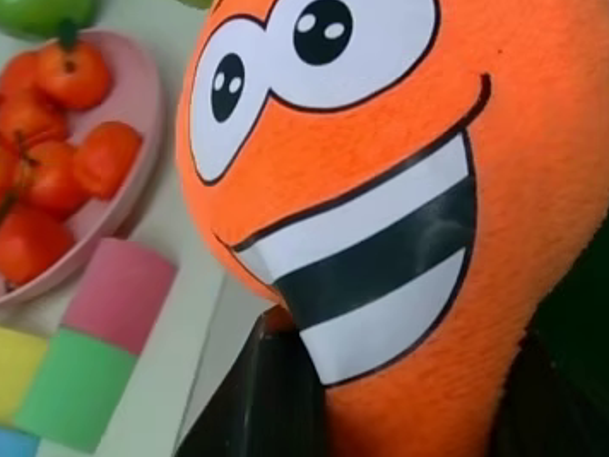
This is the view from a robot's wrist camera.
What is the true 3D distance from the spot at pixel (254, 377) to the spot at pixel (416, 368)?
17 millimetres
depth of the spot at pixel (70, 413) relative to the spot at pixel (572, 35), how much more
236 millimetres
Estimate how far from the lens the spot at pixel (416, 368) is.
68 millimetres
